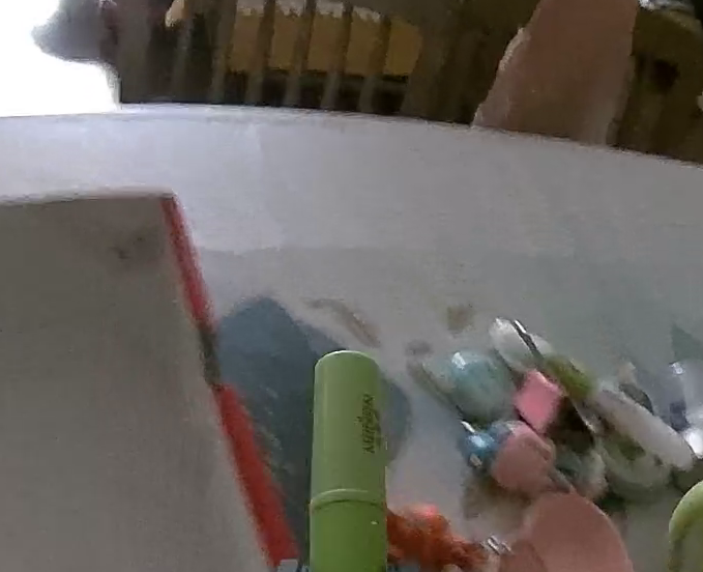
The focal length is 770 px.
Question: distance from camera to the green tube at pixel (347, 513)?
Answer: 15 cm

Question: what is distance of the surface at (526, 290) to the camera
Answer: 51 cm

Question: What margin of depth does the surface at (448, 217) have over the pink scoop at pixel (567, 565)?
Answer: 22 cm

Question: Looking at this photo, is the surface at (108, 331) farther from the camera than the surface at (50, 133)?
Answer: No

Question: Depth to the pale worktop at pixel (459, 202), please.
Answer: 58 cm

